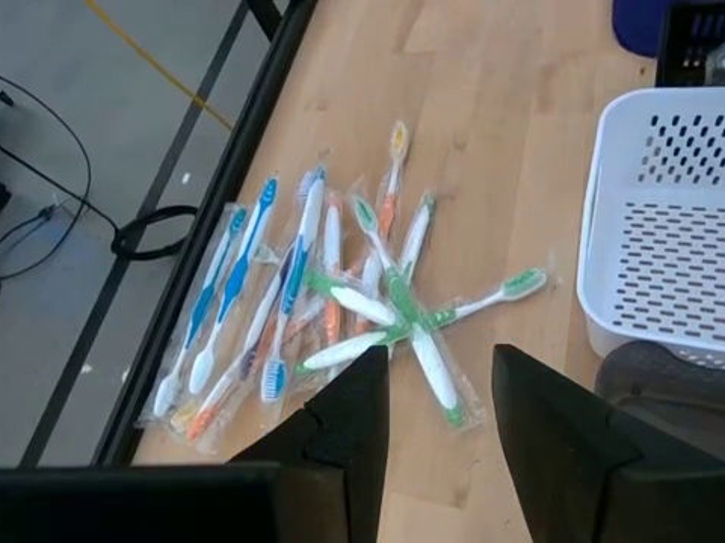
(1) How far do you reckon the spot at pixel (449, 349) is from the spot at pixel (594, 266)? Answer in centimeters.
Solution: approx. 10.7cm
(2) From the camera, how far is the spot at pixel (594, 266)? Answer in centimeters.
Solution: approx. 28.5cm
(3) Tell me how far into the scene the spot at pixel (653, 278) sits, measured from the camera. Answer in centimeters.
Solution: approx. 29.9cm
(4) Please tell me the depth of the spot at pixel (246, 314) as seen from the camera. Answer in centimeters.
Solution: approx. 37.1cm
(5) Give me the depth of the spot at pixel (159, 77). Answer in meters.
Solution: approx. 2.082m
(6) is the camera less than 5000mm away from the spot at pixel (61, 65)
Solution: yes
